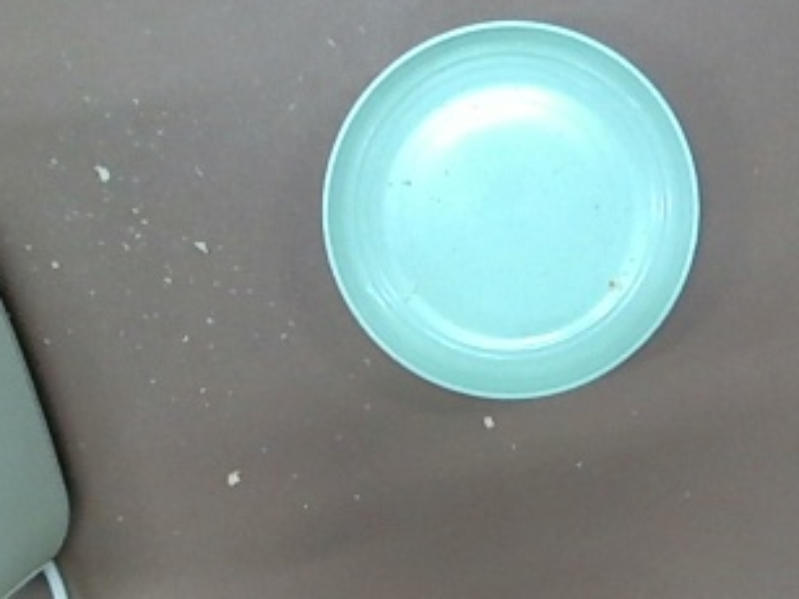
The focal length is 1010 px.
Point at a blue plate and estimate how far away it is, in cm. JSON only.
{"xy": [511, 196], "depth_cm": 54.6}
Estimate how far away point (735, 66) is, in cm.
54.0
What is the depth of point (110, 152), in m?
0.544
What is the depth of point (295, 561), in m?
0.589
